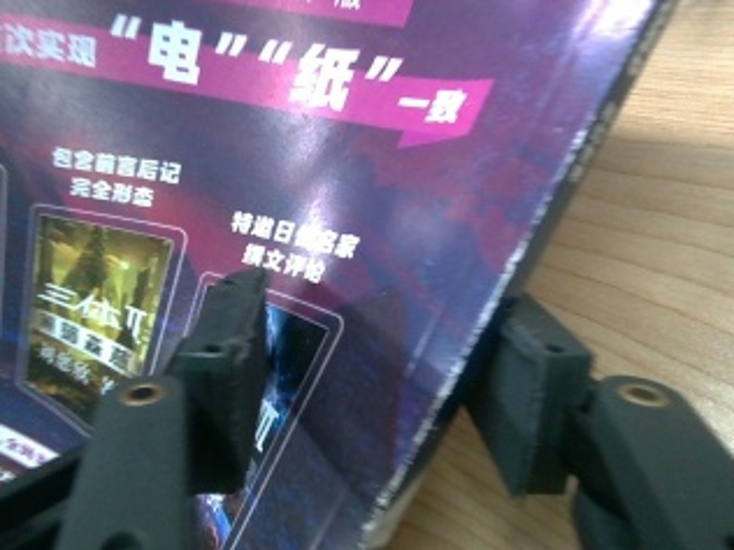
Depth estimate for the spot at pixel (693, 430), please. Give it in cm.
6.5
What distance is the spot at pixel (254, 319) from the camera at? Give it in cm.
8.4
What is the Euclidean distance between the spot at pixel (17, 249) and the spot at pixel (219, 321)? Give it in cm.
9.6
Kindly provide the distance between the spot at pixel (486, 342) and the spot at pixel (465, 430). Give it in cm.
5.4
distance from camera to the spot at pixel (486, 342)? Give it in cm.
8.7
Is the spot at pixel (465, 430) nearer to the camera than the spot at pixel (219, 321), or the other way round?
spot at pixel (219, 321)
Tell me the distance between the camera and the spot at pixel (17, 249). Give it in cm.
13.6
